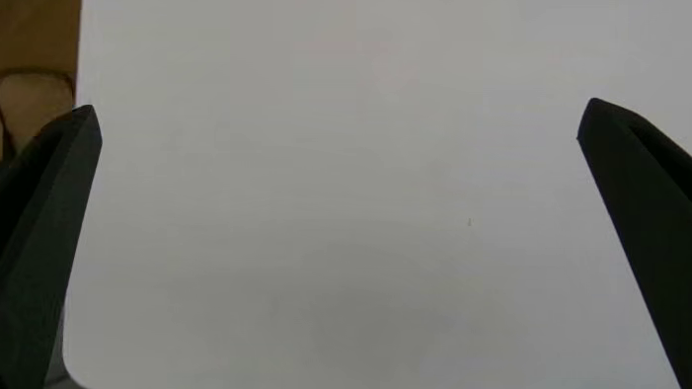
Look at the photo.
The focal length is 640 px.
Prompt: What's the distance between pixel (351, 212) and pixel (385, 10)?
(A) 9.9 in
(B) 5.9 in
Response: B

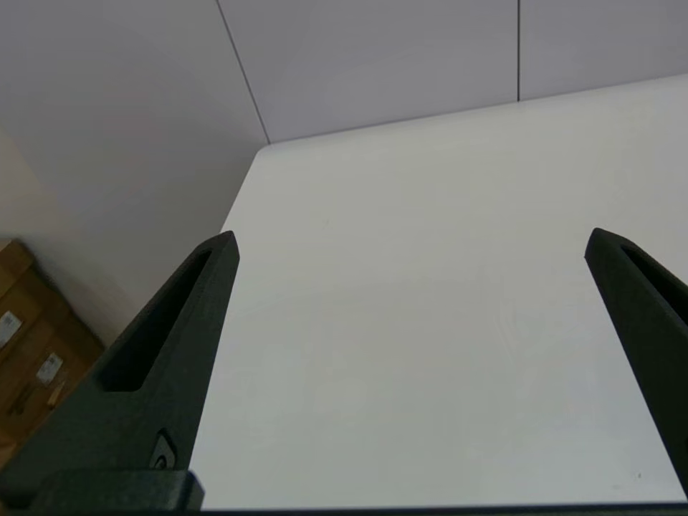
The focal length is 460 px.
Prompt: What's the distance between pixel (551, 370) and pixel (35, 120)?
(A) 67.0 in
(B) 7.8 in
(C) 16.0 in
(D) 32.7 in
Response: D

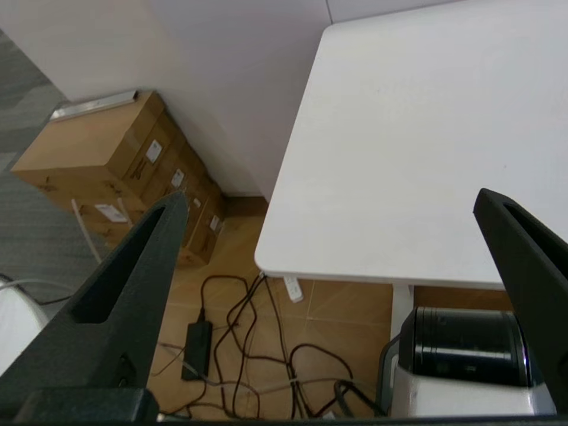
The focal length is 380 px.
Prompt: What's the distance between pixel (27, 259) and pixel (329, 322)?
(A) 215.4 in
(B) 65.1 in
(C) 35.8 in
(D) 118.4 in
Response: B

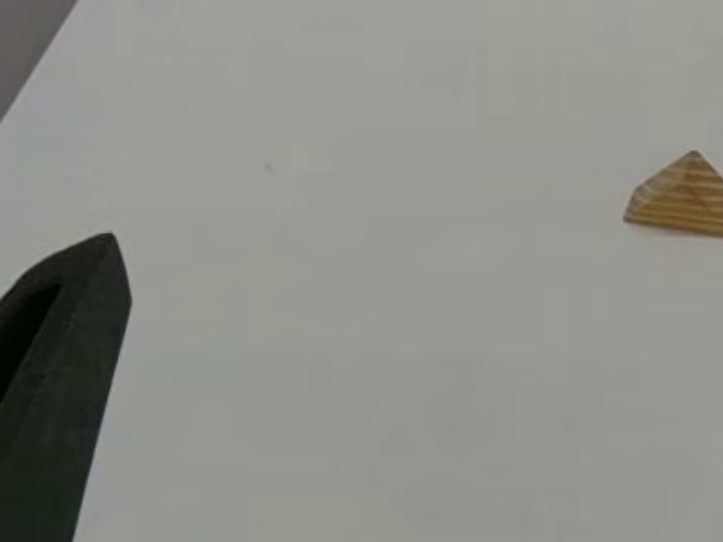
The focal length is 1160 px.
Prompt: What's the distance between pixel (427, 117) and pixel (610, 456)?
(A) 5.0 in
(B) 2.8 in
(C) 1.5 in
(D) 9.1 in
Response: D

